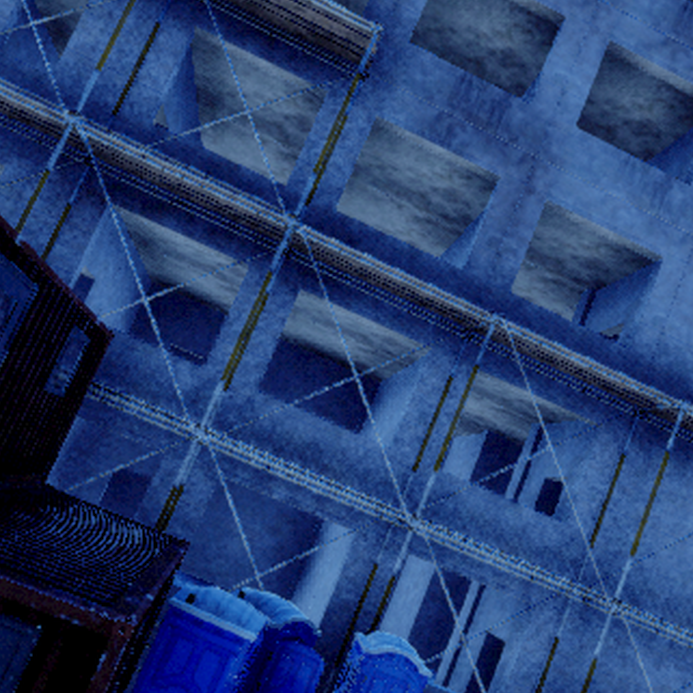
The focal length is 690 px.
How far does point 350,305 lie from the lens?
14.1m

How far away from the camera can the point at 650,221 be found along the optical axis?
15424 millimetres

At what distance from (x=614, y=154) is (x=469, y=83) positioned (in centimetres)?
352

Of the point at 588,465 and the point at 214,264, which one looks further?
the point at 214,264

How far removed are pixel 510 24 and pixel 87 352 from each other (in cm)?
1311

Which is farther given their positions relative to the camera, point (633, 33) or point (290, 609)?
point (633, 33)

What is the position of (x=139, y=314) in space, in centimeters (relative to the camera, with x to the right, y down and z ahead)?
(-631, -86, 2131)

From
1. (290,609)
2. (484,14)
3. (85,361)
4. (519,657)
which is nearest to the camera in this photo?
(290,609)

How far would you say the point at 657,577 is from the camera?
14035 millimetres

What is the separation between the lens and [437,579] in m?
21.1

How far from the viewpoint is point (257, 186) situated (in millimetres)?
14205

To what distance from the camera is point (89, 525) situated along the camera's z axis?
867 centimetres

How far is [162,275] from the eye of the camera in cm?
2004

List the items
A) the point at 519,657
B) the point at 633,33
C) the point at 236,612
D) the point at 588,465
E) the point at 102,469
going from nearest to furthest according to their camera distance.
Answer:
the point at 236,612
the point at 519,657
the point at 588,465
the point at 633,33
the point at 102,469

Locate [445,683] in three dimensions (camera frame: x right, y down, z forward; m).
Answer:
(2.53, 8.60, 16.69)

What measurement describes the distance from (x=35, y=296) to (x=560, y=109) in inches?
478

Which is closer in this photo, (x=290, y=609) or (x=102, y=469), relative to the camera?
(x=290, y=609)

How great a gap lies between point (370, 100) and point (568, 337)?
21.1 ft

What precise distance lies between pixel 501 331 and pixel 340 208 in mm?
9176

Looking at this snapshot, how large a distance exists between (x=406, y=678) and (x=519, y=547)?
14.7 ft

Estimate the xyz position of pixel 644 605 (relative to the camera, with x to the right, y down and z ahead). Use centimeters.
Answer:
(623, 546, 1388)

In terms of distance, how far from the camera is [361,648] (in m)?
10.5

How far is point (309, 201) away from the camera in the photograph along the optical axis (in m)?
14.1
